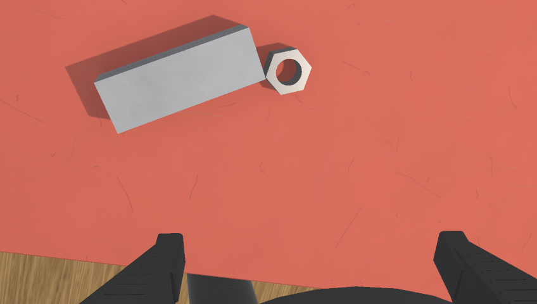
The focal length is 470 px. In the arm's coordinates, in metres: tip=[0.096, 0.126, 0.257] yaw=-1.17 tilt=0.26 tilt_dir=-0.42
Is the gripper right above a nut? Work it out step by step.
Nut: at (299, 75)
Spot straight below the gripper: (219, 91)
Offset right in the picture ≈ 0.065 m
Offset up in the picture ≈ 0.006 m
Picture right, in the arm's axes = (cos(yaw), sin(yaw)) = (cos(-1.17), sin(-1.17)) = (0.390, -0.921)
Picture up, in the arm's axes = (-sin(yaw), cos(yaw)) = (0.921, 0.390)
Move = offset right × picture right + offset up × picture up = 0.065 × (0.390, -0.921) + 0.006 × (0.921, 0.390) = (0.031, -0.058) m
Goal = tip + move = (0.096, 0.126) + (0.031, -0.058) = (0.127, 0.068) m
Distance to move = √(0.031² + (-0.058)²) = 0.066 m
Lined up (within 0.02 m)? 0.066 ≥ 0.02, so no
